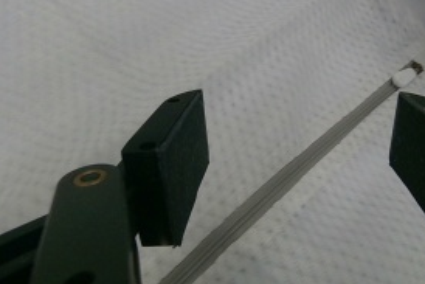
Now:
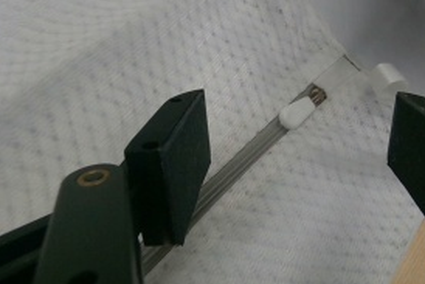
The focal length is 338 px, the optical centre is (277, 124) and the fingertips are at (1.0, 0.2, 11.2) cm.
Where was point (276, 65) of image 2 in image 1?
[387, 47]
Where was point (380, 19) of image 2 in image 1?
out of view
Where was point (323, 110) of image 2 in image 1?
[422, 77]
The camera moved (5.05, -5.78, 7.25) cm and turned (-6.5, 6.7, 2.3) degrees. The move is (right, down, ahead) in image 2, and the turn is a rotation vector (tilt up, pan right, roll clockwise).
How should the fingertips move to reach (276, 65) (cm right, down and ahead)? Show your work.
In image 1: (387, 47)
Lens distortion: small
Without the rotation = (387, 47) rotated by (6.5, -6.7, -2.3) degrees = (344, 5)
Shift in x = 344 − 276 = 68 px
Pixels from centre = 344 − 277 = 67 px
Depth = (focal length × move right − pixels from centre × move ahead) ÷ shift = (338 × 5.05 − 67 × 7.25) ÷ 68 = (1706.9 − 485.75) ÷ 68 = 1221.15 ÷ 68 = 18.0 cm
Right of the camera = (x − centre x) × depth ÷ focal length = (276 − 277) × 18.0 ÷ 338 = -0.1 cm
Down from the camera = (y − centre y) × depth ÷ focal length = (65 − 124) × 18.0 ÷ 338 = -3.1 cm
From the fingertips = (right, down, depth) − fingertips = (-0.1, -3.1, 18.0) − (1.0, 0.2, 11.2) = (-1.1, -3.3, 6.8) cm
Would the fingertips close on that exact spot? no
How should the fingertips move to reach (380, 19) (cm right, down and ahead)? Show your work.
In image 1: out of view, so can't triangulate
Estimated depth ≈ 22.2 cm
Right of the camera = (x − centre x) × depth ÷ focal length = (380 − 277) × 22.2 ÷ 338 = 6.8 cm
Down from the camera = (y − centre y) × depth ÷ focal length = (19 − 124) × 22.2 ÷ 338 = -6.9 cm
From the fingertips = (right, down, depth) − fingertips = (6.8, -6.9, 22.2) − (1.0, 0.2, 11.2) = (5.8, -7.1, 11.0) cm
Would the fingertips close on that exact spot? no
